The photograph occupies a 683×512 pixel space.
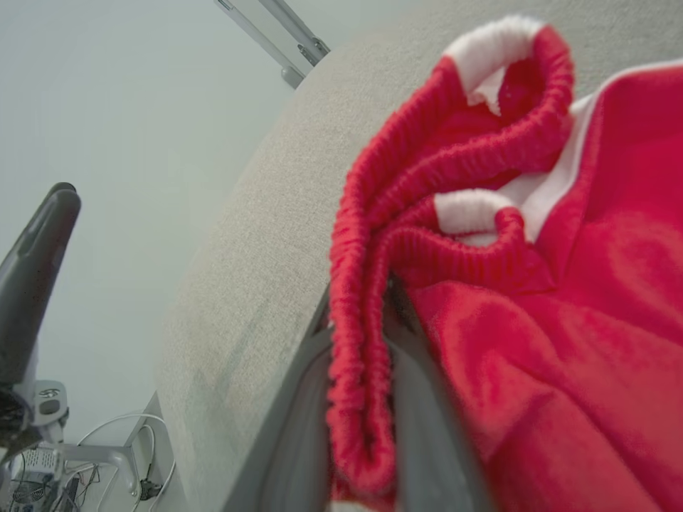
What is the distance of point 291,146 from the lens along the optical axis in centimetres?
37.5

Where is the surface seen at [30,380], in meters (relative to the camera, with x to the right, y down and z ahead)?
(-0.139, 0.055, 0.154)

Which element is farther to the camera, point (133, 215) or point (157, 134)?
point (157, 134)

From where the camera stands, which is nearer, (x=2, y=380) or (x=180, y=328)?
(x=2, y=380)

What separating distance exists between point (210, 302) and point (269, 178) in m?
0.14

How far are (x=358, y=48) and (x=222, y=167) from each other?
2.268 ft

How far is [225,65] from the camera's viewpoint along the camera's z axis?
0.94 m

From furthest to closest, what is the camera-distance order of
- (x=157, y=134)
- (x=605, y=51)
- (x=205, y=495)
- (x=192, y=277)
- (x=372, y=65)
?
(x=157, y=134) > (x=192, y=277) > (x=372, y=65) > (x=205, y=495) > (x=605, y=51)

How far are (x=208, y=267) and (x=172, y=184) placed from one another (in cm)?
62.4

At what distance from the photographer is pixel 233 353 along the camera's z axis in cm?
26.5

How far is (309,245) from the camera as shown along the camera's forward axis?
10.06 inches

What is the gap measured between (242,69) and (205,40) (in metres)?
0.11

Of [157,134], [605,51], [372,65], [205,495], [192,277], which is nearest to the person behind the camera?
[605,51]

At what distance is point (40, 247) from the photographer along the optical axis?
15.1cm

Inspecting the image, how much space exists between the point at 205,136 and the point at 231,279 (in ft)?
2.54

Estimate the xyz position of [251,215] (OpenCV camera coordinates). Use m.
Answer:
(-0.090, -0.041, 0.354)

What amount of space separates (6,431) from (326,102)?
1.161 feet

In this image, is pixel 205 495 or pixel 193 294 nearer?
pixel 205 495

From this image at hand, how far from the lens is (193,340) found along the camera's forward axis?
327mm

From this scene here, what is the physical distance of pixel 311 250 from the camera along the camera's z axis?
0.25 metres

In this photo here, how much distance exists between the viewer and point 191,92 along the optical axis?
91.4cm

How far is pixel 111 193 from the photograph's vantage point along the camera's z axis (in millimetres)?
727

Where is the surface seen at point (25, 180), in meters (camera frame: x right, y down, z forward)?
(-0.570, -0.137, 0.623)
